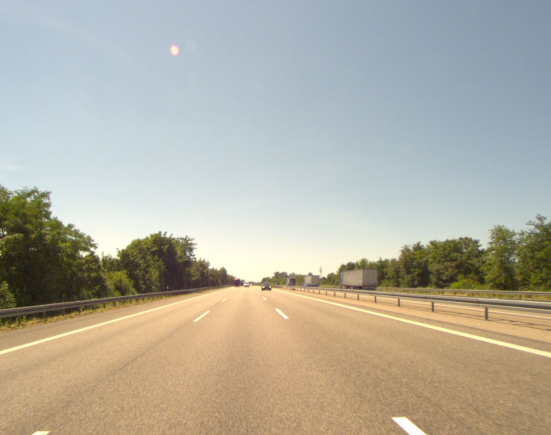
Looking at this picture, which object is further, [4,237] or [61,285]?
[61,285]

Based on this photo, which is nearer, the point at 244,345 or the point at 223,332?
the point at 244,345

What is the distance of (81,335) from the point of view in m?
12.3

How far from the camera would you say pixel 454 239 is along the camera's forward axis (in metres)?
65.1

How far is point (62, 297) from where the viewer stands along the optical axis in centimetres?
2775

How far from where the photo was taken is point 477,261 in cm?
6048

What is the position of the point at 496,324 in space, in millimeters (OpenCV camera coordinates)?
(7497, 3732, 13554)

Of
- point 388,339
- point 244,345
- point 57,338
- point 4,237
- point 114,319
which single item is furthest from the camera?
point 4,237

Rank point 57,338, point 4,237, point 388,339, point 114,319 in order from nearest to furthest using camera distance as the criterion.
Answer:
point 388,339, point 57,338, point 114,319, point 4,237

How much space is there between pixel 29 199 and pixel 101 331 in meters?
15.0

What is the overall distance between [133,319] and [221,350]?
10.8 metres

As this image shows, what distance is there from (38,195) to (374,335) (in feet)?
73.4

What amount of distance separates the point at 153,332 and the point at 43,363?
5251 mm

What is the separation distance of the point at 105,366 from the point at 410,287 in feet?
205

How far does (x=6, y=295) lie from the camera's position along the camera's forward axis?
18592 mm

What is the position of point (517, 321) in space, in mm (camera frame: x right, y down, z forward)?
(8700, 3870, 14408)

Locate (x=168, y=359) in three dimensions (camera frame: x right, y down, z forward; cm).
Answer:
(-238, 311, 791)

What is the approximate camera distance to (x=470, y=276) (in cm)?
5788

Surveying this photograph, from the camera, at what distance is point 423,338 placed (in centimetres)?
1054

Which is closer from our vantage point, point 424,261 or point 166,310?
point 166,310

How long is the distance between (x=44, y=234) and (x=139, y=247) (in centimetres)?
3091

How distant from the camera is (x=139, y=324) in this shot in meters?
15.1

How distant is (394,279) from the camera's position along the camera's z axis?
80298mm
